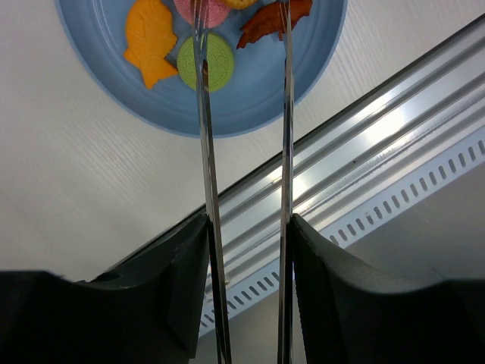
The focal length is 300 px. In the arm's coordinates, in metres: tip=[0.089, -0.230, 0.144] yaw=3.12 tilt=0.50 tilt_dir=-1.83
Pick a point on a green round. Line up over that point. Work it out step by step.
Green round: at (220, 52)
Where the gripper would land: (231, 148)
Gap right in the picture ≈ -0.008 m
Gap up in the picture ≈ 0.082 m
Picture right, in the arm's axes = (cos(yaw), sin(yaw)) = (cos(3.12), sin(3.12)) = (-1.000, 0.022)
Picture up, in the arm's axes = (-sin(yaw), cos(yaw)) = (-0.022, -1.000)
Move = gap right × picture right + gap up × picture up = -0.008 × (-1.000, 0.022) + 0.082 × (-0.022, -1.000) = (0.006, -0.082) m
Target = tip + move = (0.089, -0.230) + (0.006, -0.082) = (0.095, -0.312) m
Length of the move = √(0.006² + (-0.082)²) = 0.082 m
Lined up before moving (within 0.02 m)? 0.082 ≥ 0.02, so no
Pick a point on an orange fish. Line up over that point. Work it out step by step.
Orange fish: at (150, 37)
Where the gripper would land: (231, 148)
Gap right in the picture ≈ -0.058 m
Gap up in the picture ≈ 0.092 m
Picture right, in the arm's axes = (cos(yaw), sin(yaw)) = (cos(3.12), sin(3.12)) = (-1.000, 0.022)
Picture up, in the arm's axes = (-sin(yaw), cos(yaw)) = (-0.022, -1.000)
Move = gap right × picture right + gap up × picture up = -0.058 × (-1.000, 0.022) + 0.092 × (-0.022, -1.000) = (0.056, -0.093) m
Target = tip + move = (0.089, -0.230) + (0.056, -0.093) = (0.145, -0.323) m
Length of the move = √(0.056² + (-0.093)²) = 0.109 m
Lined up before moving (within 0.02 m)? 0.109 ≥ 0.02, so no
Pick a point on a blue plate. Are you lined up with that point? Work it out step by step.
Blue plate: at (248, 104)
Where the gripper would land: (231, 148)
Gap right in the picture ≈ 0.015 m
Gap up in the picture ≈ 0.041 m
Picture right, in the arm's axes = (cos(yaw), sin(yaw)) = (cos(3.12), sin(3.12)) = (-1.000, 0.022)
Picture up, in the arm's axes = (-sin(yaw), cos(yaw)) = (-0.022, -1.000)
Move = gap right × picture right + gap up × picture up = 0.015 × (-1.000, 0.022) + 0.041 × (-0.022, -1.000) = (-0.016, -0.041) m
Target = tip + move = (0.089, -0.230) + (-0.016, -0.041) = (0.073, -0.271) m
Length of the move = √((-0.016)² + (-0.041)²) = 0.044 m
Lined up (within 0.02 m)? 0.044 ≥ 0.02, so no
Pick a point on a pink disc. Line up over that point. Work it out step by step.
Pink disc: at (220, 17)
Where the gripper would land: (231, 148)
Gap right in the picture ≈ -0.007 m
Gap up in the picture ≈ 0.105 m
Picture right, in the arm's axes = (cos(yaw), sin(yaw)) = (cos(3.12), sin(3.12)) = (-1.000, 0.022)
Picture up, in the arm's axes = (-sin(yaw), cos(yaw)) = (-0.022, -1.000)
Move = gap right × picture right + gap up × picture up = -0.007 × (-1.000, 0.022) + 0.105 × (-0.022, -1.000) = (0.005, -0.105) m
Target = tip + move = (0.089, -0.230) + (0.005, -0.105) = (0.094, -0.335) m
Length of the move = √(0.005² + (-0.105)²) = 0.105 m
Lined up before moving (within 0.02 m)? 0.105 ≥ 0.02, so no
